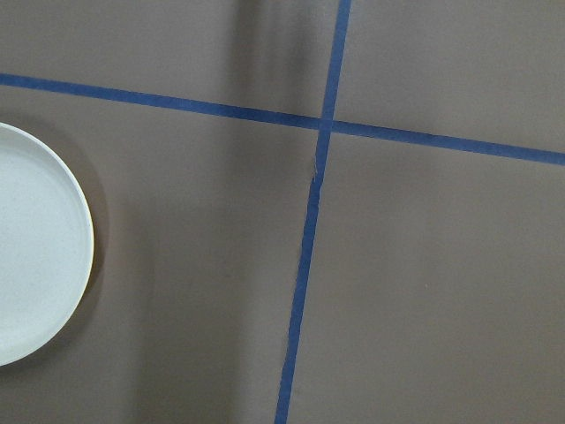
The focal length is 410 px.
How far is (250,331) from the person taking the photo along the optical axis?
34.8cm

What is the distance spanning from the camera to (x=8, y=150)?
0.345 m

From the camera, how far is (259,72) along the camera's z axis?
348mm

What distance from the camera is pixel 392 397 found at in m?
0.345

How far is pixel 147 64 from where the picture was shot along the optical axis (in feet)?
1.150

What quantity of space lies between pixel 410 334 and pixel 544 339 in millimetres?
112

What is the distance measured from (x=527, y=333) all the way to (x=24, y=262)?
1.419 feet

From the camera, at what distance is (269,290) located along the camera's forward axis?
34.8cm

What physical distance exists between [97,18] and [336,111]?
222 millimetres

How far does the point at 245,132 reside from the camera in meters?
0.348

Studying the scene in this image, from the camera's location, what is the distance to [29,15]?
35.3 cm

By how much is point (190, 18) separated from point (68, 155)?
15.8 cm

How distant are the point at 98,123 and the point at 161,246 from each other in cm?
12.0

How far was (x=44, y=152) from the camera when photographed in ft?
1.112

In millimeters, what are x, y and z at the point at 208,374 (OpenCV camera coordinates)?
(-64, 140, 349)

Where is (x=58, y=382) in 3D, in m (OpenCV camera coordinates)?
(-0.196, 0.150, 0.354)

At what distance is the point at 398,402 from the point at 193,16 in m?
0.372

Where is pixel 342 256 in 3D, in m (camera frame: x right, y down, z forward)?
(0.050, 0.039, 0.346)
